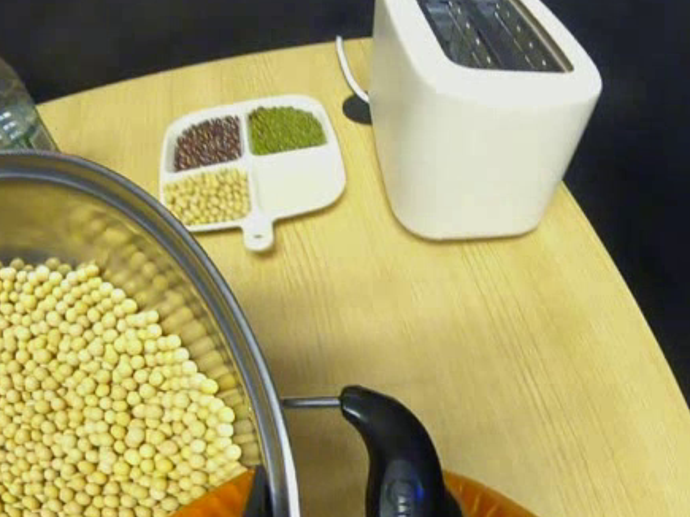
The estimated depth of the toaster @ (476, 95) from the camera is 0.28m.
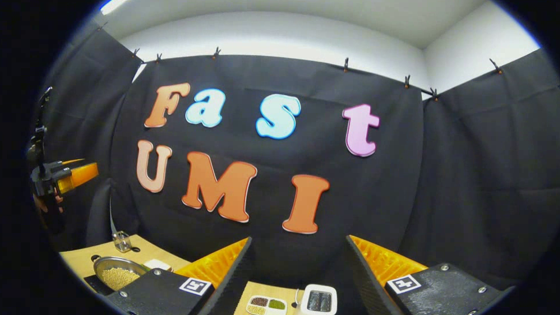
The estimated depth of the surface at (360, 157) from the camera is 0.64m.
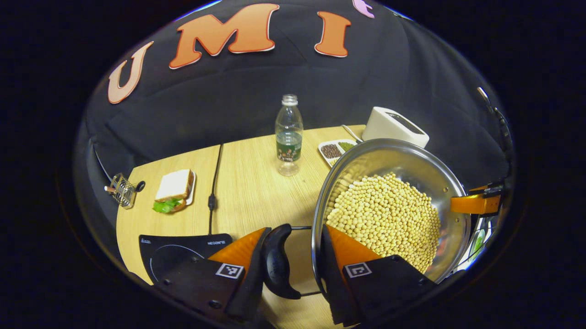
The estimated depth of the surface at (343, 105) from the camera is 0.56m.
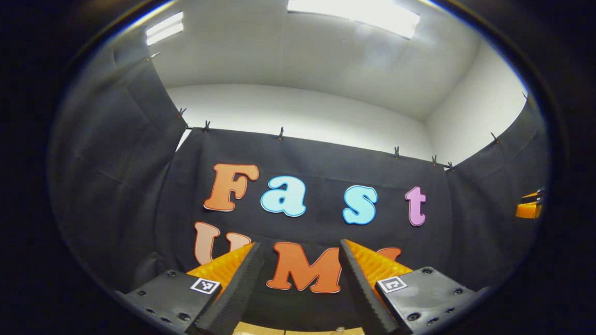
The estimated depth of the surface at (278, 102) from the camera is 1.35m.
